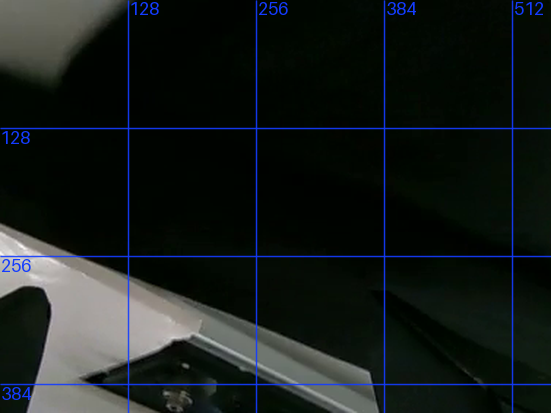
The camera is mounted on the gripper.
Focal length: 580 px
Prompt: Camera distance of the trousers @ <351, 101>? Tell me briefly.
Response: 11.9 cm.

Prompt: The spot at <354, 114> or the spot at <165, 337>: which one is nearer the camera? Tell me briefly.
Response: The closer one is the spot at <354, 114>.

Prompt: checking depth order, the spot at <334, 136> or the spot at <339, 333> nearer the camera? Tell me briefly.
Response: The spot at <334, 136> is the nearer one.

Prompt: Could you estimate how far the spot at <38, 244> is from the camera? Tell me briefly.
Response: 18.2 cm.

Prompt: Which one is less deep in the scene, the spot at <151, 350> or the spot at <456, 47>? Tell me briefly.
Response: The spot at <456, 47>, I think.

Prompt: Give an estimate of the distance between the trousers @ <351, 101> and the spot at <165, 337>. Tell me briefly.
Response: Around 14.6 cm.

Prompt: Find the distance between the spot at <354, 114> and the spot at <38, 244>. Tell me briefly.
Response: My estimate is 11.6 cm.

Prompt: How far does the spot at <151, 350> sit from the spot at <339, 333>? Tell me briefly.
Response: Best guess: 10.5 cm.

